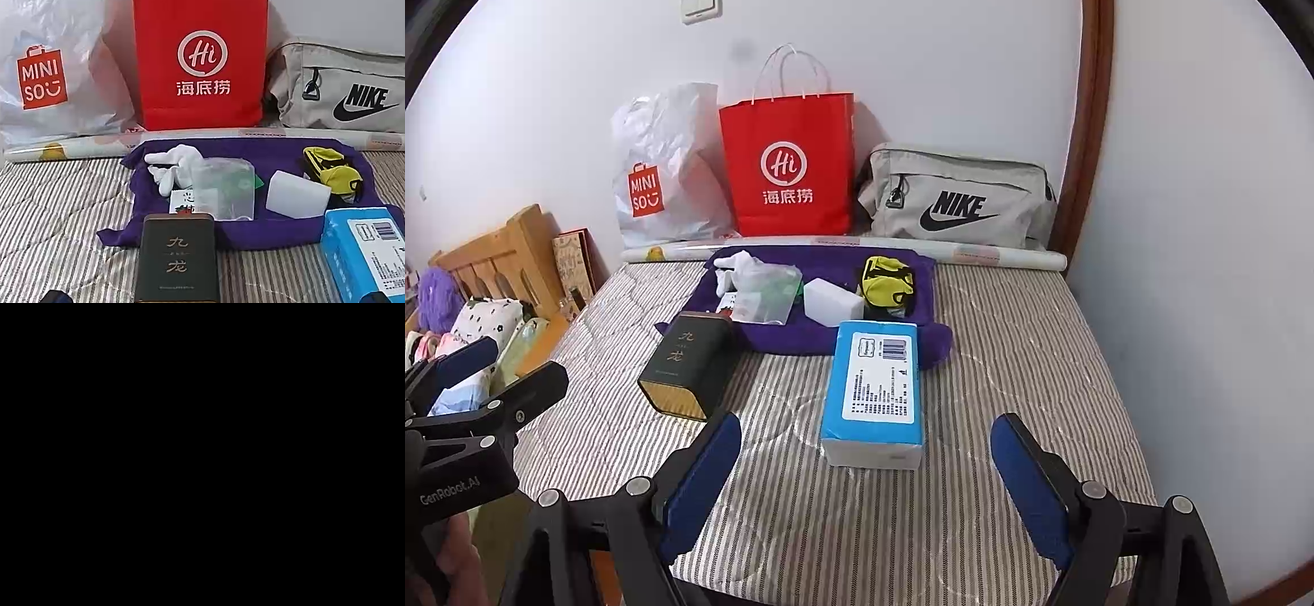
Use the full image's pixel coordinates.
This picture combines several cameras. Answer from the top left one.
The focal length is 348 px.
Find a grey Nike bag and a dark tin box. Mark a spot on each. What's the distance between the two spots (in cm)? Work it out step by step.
Grey Nike bag: at (352, 92), depth ≈ 59.6 cm
Dark tin box: at (178, 273), depth ≈ 31.9 cm
Difference in the image plane ≈ 39.4 cm
Depth difference = 59.6 - 31.9 = 27.7 cm
Total distance = √(difference in the image plane² + depth difference²) = √(39.4² + 27.7²) = 48.2 cm
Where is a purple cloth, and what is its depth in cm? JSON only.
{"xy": [268, 222], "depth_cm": 41.3}
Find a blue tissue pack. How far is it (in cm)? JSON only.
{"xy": [377, 264], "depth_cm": 33.0}
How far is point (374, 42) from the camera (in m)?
0.690
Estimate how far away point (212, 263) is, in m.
0.331
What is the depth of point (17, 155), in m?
0.550
